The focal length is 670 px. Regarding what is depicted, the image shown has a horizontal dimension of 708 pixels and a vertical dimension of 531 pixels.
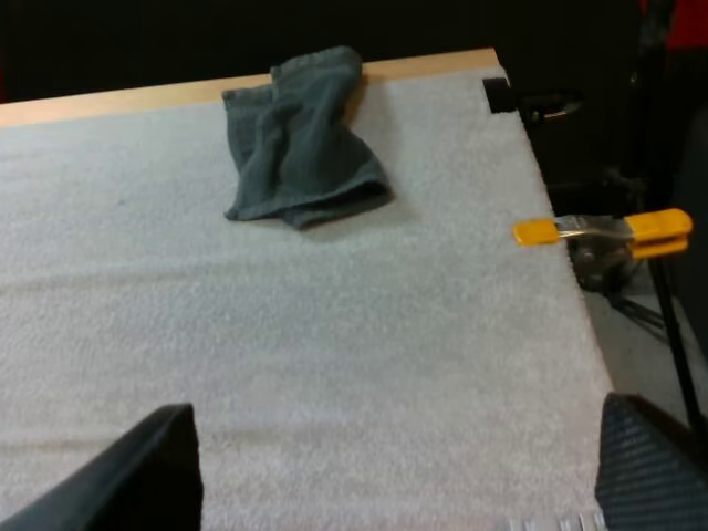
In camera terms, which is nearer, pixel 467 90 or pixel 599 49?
pixel 467 90

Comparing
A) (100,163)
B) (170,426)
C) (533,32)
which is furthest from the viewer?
(533,32)

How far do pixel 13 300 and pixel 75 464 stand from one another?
0.631ft

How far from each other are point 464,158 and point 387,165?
7.4 cm

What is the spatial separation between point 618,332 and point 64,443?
1.109 m

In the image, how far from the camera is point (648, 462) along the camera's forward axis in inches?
3.80

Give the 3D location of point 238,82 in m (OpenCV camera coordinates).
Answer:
(-0.146, -0.229, 0.800)

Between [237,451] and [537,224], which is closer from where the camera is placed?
[237,451]

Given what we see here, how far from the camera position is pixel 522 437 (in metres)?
0.435

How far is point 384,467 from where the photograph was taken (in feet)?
1.407

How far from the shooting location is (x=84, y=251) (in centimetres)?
61.3

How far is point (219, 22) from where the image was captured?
1.061 metres

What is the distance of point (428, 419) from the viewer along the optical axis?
1.480ft

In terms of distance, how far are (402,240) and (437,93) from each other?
23.7cm

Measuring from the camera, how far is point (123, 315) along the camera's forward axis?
54.9 cm

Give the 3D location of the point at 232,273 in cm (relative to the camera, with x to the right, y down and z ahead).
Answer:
(-11.0, -0.2, 57.2)

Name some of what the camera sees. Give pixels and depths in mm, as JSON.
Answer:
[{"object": "crumpled towel", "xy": [300, 145], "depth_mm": 648}, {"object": "orange clamp", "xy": [603, 229], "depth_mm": 574}]

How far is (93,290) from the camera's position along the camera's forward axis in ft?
1.886
